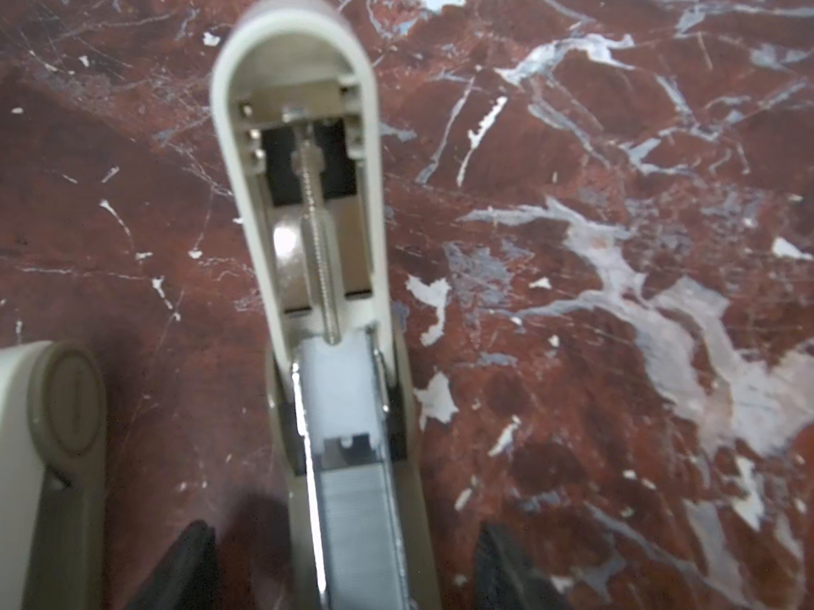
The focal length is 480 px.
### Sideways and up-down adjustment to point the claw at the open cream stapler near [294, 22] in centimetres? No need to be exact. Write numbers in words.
left: zero centimetres / up: nine centimetres

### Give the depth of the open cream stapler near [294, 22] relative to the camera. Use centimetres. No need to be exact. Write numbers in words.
six centimetres

